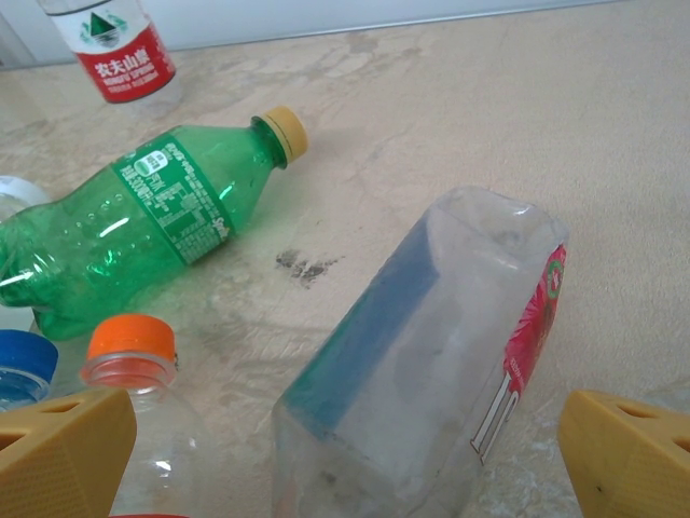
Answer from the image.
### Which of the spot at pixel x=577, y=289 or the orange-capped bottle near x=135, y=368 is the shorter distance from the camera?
the orange-capped bottle near x=135, y=368

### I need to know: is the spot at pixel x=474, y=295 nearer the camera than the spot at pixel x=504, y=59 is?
yes

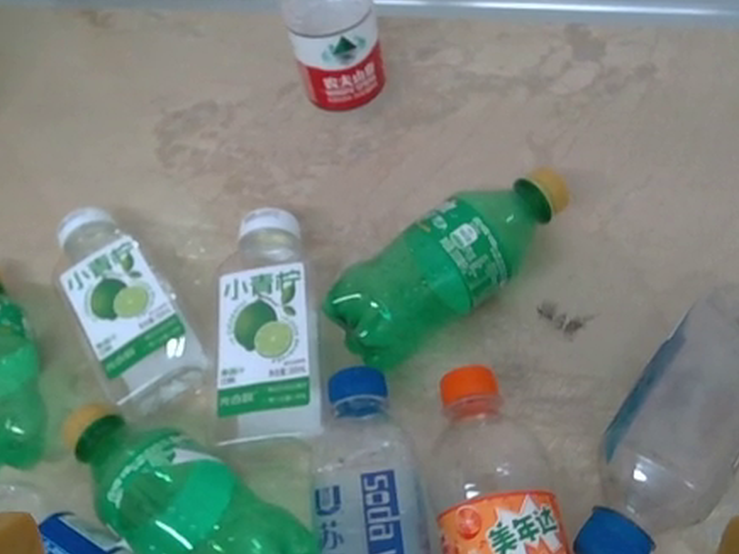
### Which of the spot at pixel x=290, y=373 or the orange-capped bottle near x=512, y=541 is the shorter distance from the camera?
the orange-capped bottle near x=512, y=541

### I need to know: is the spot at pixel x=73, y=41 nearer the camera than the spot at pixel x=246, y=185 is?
no

